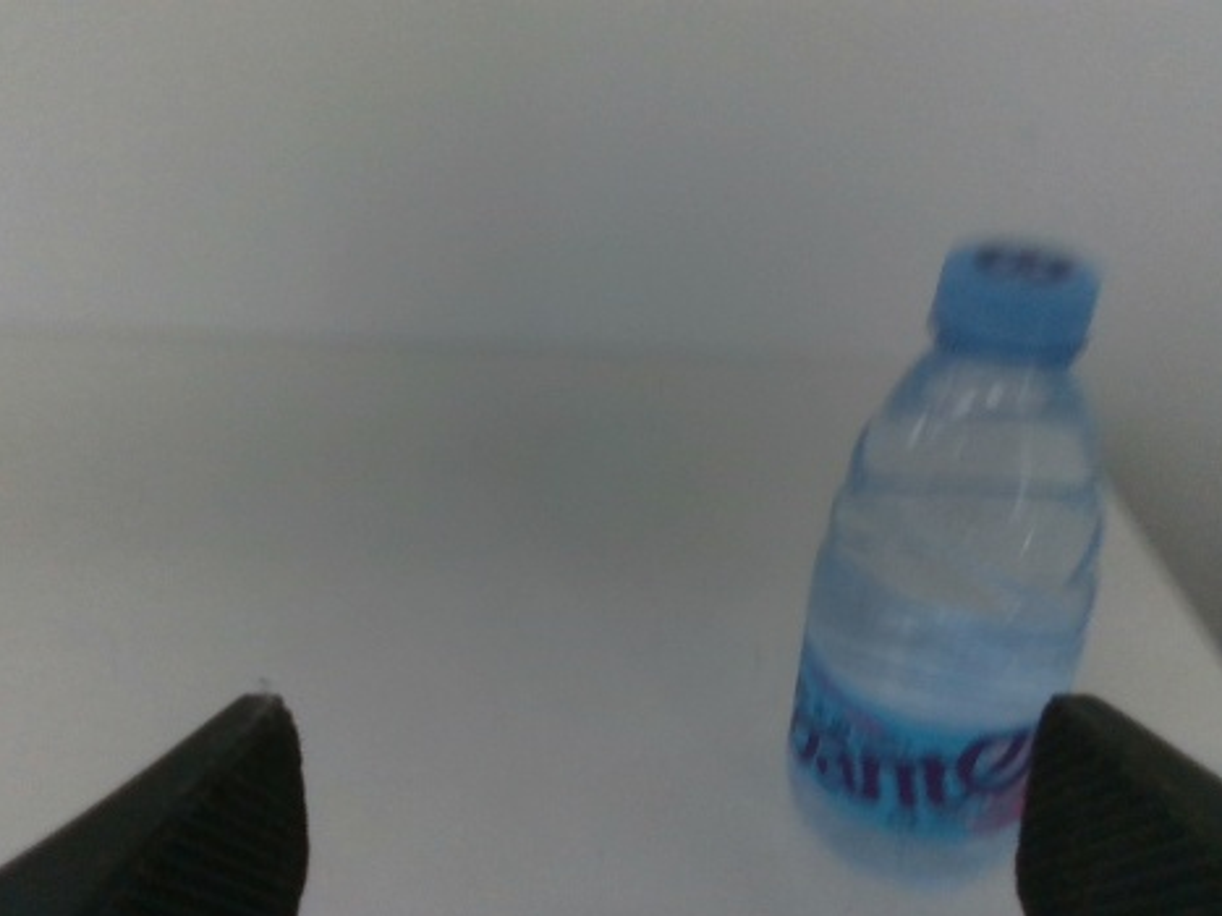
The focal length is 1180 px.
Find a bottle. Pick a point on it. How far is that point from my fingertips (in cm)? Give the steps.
Where the fingertips would meet: at (666, 786), depth ≈ 11.9 cm
Bottle: at (953, 577), depth ≈ 25.9 cm
Ahead = object depth − fingertip depth = 25.9 − 11.9 = 14.0 cm
Right of the fingertips ≈ 7.0 cm
Down from the fingertips ≈ -0.8 cm
Straight-line distance = √(ahead² + right² + down²) = √(14.0² + 7.0² + (-0.8)²) = 15.7 cm
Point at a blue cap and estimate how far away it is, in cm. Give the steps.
Position in the image: (1016, 289)
Edges: (937, 290), (1093, 308)
Apparent size = √((1093 − 937)² + (308 − 290)²) = 157 px
Physical size ≈ 3.0 cm
Depth = focal length × physical size / apparent size = 1180 × 3.0 / 157 = 22.5 cm
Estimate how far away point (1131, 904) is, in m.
0.096
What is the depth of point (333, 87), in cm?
51.4
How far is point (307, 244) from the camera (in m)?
0.555
